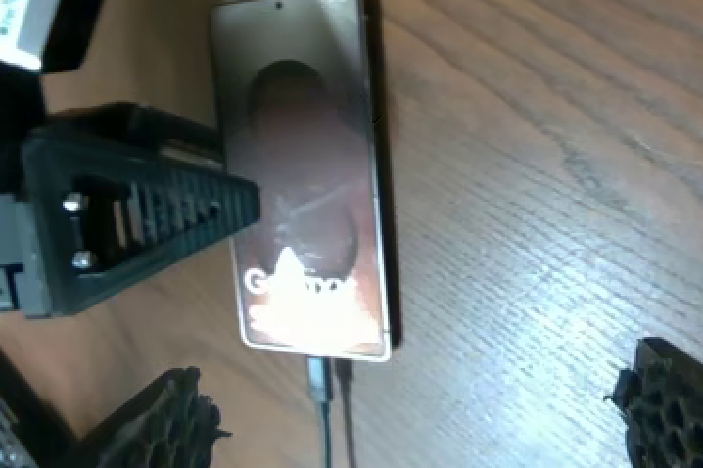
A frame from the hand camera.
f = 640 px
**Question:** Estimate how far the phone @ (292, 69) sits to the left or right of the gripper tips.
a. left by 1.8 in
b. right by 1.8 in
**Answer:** a

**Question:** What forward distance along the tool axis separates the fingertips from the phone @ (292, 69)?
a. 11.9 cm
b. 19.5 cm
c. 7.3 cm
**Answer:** b

